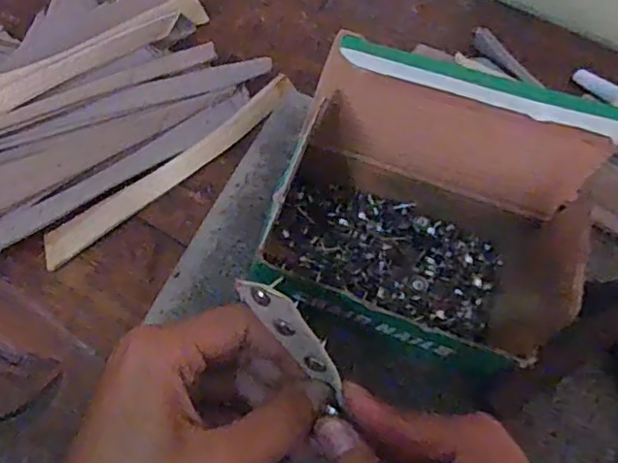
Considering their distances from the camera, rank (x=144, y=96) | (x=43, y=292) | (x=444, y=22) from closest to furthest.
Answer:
(x=43, y=292) → (x=144, y=96) → (x=444, y=22)

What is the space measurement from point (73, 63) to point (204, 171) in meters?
0.104

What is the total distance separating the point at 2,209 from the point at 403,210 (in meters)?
0.216

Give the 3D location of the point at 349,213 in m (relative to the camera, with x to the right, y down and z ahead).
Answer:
(0.018, -0.010, 0.324)

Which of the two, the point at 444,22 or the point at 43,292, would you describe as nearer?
the point at 43,292

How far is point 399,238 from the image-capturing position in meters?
0.327

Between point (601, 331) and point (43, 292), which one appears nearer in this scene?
point (43, 292)

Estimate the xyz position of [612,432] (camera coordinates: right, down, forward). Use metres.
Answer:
(0.135, 0.092, 0.330)

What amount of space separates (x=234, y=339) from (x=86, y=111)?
17.5 centimetres

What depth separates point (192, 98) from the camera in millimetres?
351

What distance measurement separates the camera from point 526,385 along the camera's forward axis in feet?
1.075

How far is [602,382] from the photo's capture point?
0.337m

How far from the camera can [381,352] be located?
31.0 centimetres

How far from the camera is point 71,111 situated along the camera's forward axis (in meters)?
0.320

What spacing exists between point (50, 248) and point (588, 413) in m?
0.281

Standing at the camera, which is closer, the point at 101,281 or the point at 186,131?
the point at 101,281

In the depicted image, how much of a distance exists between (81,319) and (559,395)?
0.241 m

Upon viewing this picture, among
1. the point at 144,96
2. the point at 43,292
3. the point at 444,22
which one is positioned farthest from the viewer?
the point at 444,22

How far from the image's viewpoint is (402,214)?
0.330 meters

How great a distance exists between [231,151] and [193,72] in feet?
0.182

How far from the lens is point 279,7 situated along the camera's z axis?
409mm

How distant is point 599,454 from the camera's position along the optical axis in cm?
32.5

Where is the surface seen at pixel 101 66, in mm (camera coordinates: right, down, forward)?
(-125, -100, 333)
